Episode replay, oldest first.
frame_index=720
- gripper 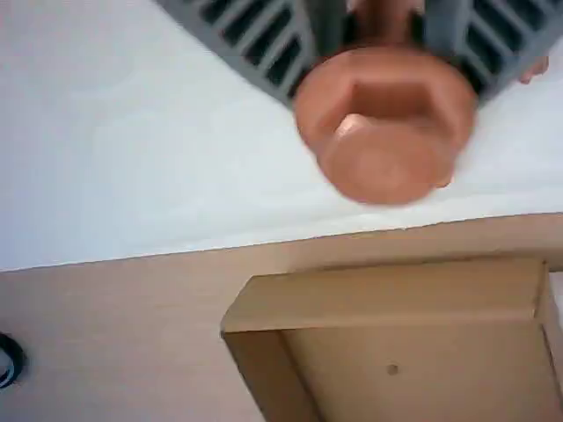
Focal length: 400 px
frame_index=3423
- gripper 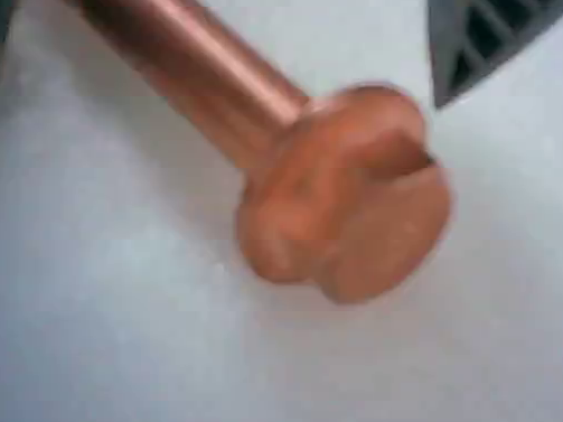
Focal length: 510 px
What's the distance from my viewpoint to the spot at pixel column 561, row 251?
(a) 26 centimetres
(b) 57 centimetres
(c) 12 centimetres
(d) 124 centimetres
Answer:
c
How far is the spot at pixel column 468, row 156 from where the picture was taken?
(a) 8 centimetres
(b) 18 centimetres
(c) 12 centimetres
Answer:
c
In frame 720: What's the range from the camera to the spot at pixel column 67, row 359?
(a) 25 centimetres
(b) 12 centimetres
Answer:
a
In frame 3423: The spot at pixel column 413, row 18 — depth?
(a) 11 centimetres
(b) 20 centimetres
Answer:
a
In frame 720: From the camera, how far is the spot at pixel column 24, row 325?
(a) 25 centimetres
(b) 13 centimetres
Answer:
a
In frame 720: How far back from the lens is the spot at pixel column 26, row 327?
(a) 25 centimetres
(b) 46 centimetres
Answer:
a
